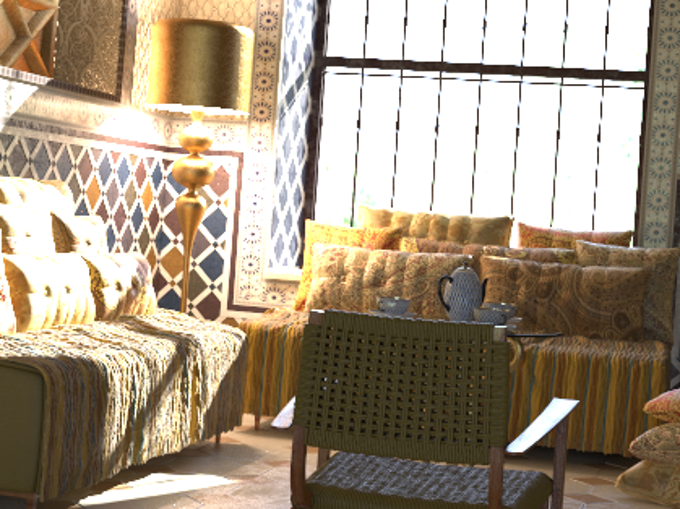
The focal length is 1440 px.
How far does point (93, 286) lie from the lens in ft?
27.4

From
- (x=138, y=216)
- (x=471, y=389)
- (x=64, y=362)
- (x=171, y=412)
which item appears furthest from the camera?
(x=138, y=216)

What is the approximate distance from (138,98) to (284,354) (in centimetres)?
234

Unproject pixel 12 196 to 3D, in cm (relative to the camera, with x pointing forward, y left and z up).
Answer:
(830, 188, 33)

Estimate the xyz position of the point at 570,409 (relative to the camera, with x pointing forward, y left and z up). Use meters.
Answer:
(4.84, -0.78, -0.52)

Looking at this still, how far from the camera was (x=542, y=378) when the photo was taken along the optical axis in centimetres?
926

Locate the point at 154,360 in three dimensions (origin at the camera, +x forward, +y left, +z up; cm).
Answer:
(769, 98, -56)

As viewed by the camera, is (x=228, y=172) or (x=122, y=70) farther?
(x=228, y=172)

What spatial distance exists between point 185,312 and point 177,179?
97 cm

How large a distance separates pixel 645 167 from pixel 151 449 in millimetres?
4505

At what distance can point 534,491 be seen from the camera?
4.68 meters

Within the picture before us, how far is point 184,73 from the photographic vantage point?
10050mm

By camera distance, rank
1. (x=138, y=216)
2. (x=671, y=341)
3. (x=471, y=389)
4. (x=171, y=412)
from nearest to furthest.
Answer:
(x=471, y=389) < (x=171, y=412) < (x=671, y=341) < (x=138, y=216)

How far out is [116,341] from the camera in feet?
25.0

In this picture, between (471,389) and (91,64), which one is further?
(91,64)

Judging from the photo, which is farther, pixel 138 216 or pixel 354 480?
pixel 138 216

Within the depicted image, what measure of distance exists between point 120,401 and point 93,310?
1037 millimetres

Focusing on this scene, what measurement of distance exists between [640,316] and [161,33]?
388cm

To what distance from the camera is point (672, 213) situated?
1034 cm

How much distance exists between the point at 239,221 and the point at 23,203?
116 inches

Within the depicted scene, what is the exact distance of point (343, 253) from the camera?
33.6 feet

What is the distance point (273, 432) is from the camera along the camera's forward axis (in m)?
9.80

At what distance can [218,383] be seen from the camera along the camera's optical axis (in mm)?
8724
